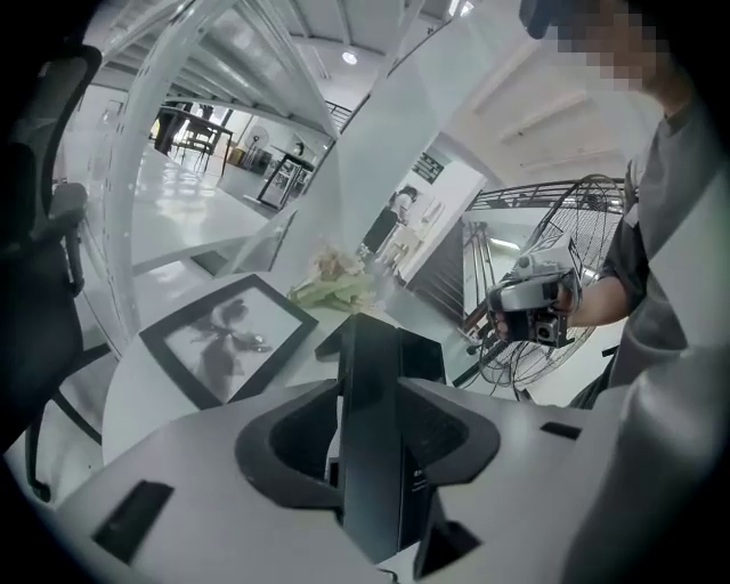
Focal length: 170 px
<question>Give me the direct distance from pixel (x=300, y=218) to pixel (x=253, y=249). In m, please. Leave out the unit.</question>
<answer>0.167</answer>
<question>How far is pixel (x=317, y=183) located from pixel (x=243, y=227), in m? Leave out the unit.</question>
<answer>0.269</answer>
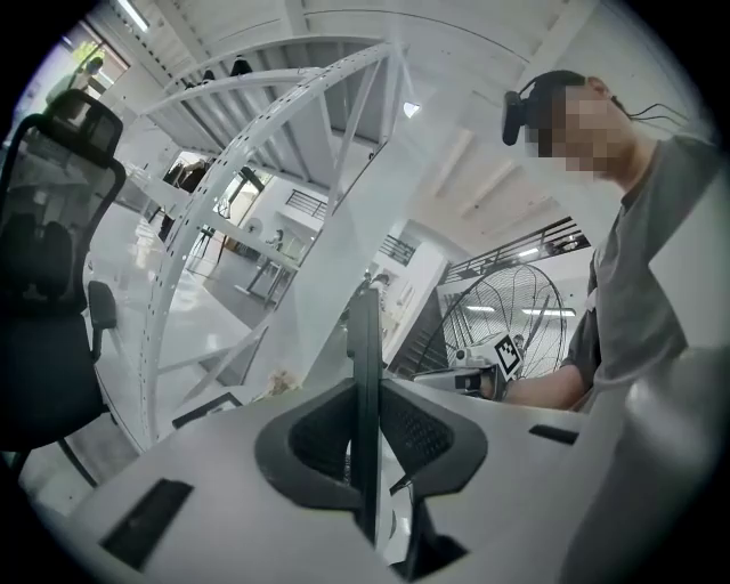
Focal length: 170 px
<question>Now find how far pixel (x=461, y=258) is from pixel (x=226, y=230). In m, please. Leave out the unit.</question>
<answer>5.785</answer>
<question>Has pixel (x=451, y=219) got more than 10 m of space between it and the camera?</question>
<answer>nope</answer>
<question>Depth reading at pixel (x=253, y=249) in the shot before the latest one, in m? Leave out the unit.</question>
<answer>0.448</answer>
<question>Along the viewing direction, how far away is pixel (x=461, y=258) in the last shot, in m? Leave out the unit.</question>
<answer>4.938</answer>
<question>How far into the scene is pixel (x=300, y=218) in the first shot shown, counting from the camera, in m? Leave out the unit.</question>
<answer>0.483</answer>
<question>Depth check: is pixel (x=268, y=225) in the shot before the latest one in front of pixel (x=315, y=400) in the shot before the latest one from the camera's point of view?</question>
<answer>nope</answer>
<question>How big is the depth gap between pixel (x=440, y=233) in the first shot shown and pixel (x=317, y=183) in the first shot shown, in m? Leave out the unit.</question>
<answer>1.790</answer>
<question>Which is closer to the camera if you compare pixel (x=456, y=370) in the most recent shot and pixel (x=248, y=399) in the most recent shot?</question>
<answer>pixel (x=456, y=370) in the most recent shot</answer>
